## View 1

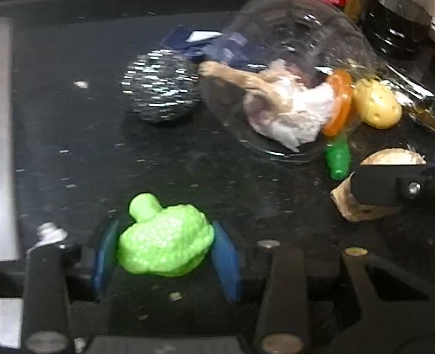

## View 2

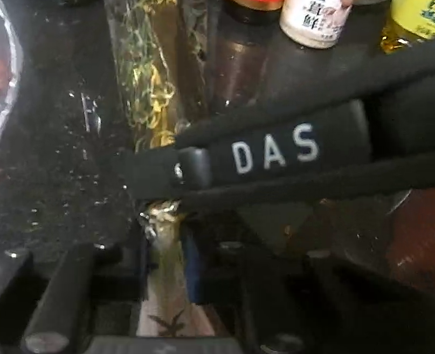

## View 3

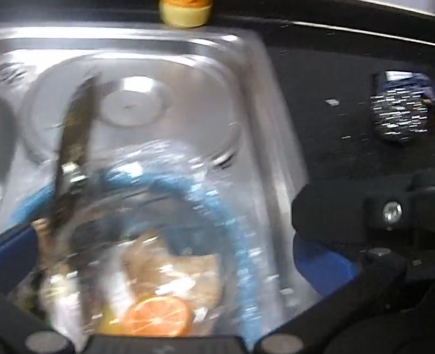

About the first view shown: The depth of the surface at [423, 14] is 37.2 centimeters.
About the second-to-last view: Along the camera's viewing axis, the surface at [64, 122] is 23.8 centimeters out.
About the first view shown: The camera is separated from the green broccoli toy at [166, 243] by 14.1 centimeters.
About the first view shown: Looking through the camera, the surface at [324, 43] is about 24.3 centimeters away.
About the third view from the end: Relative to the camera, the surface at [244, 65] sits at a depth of 24.6 centimeters.
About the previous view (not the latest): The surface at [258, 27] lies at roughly 33.3 centimeters from the camera.
